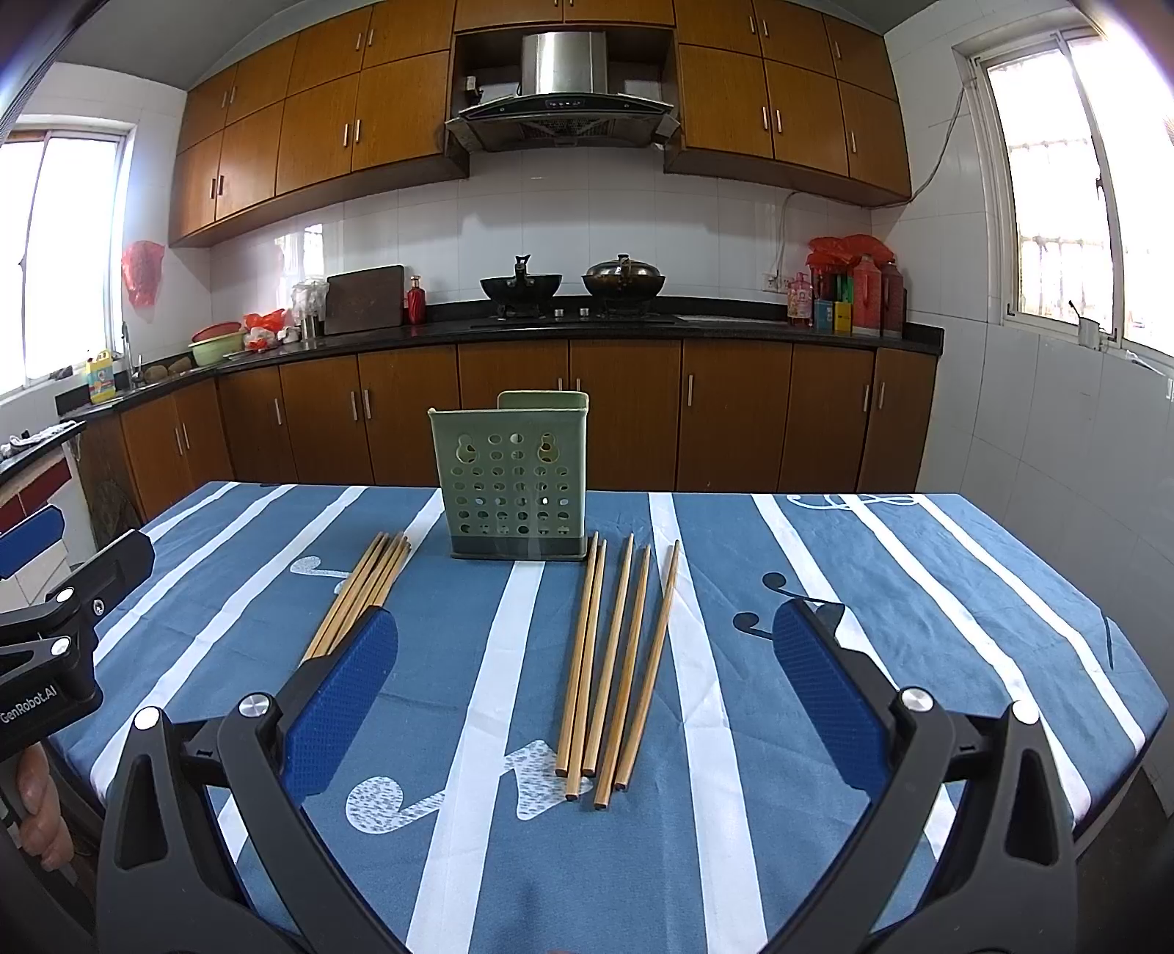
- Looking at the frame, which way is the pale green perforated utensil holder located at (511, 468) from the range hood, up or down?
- down
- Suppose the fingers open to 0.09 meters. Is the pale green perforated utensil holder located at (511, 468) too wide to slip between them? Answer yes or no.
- yes
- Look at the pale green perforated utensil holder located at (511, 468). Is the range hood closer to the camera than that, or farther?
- farther
